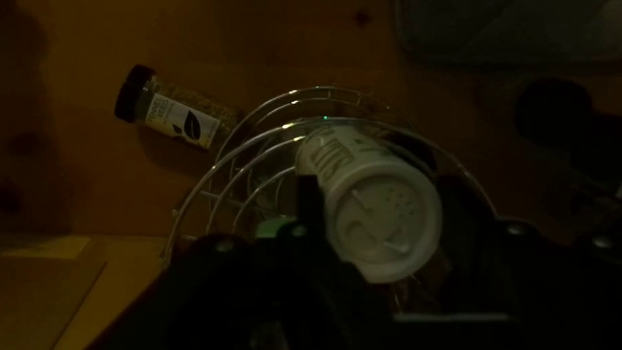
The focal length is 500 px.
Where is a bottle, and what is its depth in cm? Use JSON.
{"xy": [376, 218], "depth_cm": 16.1}
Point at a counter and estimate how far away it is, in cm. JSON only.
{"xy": [260, 0], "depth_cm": 38.8}
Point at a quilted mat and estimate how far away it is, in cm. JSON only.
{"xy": [504, 21], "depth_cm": 38.4}
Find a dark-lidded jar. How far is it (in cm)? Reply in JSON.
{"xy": [183, 115], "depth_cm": 37.0}
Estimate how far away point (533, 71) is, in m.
0.40
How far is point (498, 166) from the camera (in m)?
0.42
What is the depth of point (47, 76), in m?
0.40
